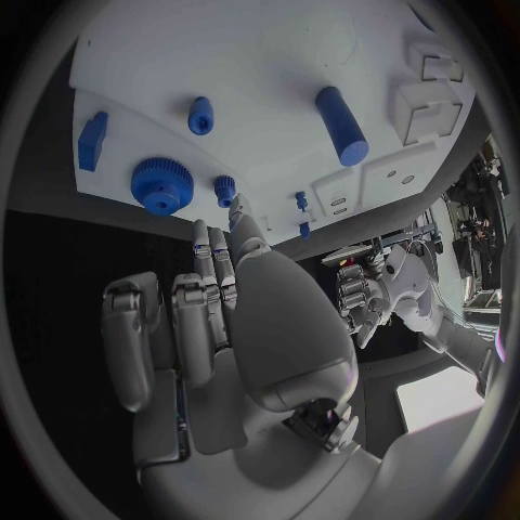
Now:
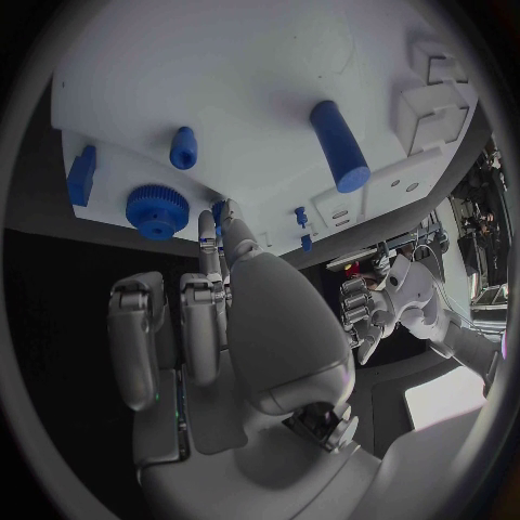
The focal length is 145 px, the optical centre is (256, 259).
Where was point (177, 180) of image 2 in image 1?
[185, 152]
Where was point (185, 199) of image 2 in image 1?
[191, 174]
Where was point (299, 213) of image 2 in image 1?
[299, 198]
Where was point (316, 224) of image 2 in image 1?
[315, 211]
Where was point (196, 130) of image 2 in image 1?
[212, 102]
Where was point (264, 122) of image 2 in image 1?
[275, 101]
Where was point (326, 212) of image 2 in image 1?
[325, 199]
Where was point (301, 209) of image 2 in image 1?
[302, 194]
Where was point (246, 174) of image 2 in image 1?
[253, 151]
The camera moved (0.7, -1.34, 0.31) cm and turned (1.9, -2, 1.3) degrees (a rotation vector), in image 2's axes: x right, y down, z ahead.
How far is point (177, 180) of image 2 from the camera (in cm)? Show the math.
Match in image 1: (185, 152)
Lens distortion: too large to triangulate
Depth ≈ 9.1 cm
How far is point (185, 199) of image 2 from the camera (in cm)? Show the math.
Match in image 1: (191, 174)
Lens distortion: too large to triangulate
Depth ≈ 11.3 cm
